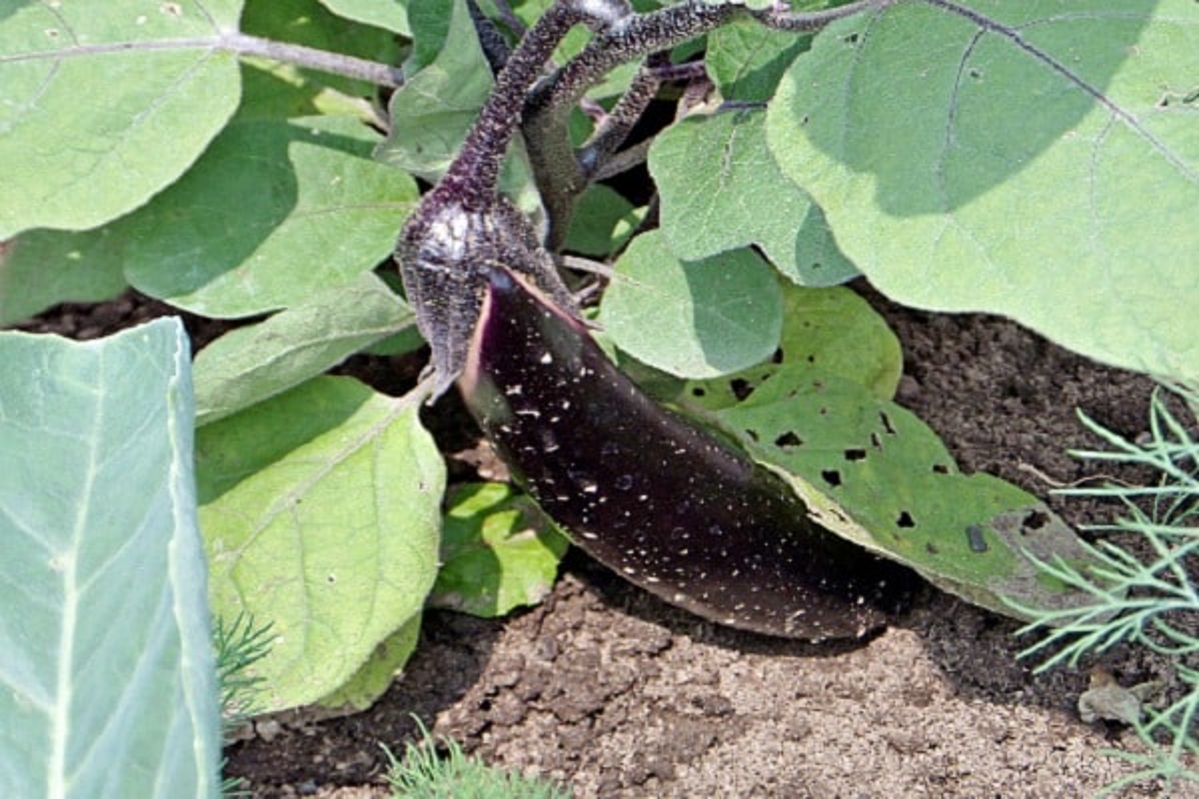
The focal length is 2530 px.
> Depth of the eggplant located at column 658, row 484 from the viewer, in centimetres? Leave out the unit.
77.1
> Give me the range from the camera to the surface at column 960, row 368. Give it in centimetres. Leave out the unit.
85.6
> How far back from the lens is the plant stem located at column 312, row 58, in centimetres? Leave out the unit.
82.4
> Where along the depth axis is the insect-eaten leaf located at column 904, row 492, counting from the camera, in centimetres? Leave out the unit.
79.6
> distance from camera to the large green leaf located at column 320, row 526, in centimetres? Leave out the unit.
79.8
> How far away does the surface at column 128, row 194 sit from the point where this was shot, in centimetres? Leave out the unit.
80.2
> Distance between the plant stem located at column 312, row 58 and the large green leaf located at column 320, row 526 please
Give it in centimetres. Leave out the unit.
15.3
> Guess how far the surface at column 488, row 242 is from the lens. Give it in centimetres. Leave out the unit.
75.8
